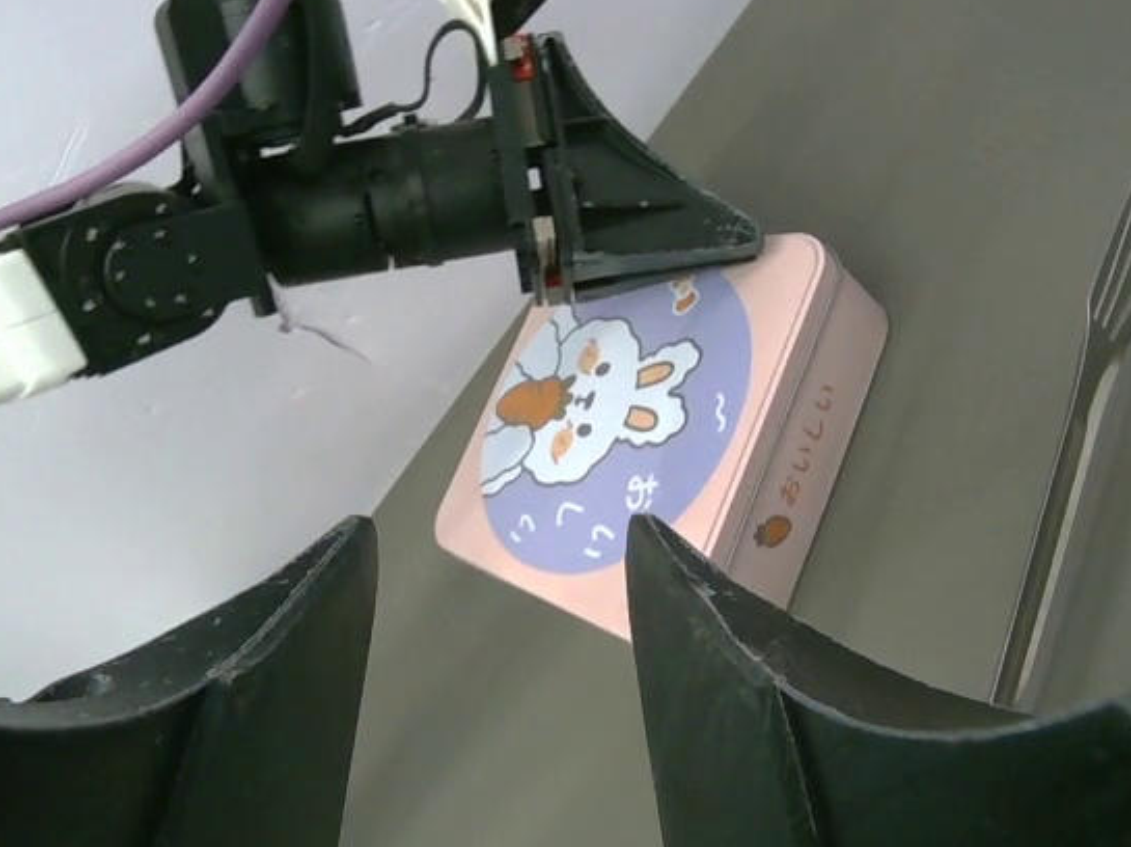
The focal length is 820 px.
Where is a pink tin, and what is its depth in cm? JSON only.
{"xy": [698, 399], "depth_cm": 33.5}
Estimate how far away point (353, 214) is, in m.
0.327
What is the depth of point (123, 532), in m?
0.637
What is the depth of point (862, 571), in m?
0.319
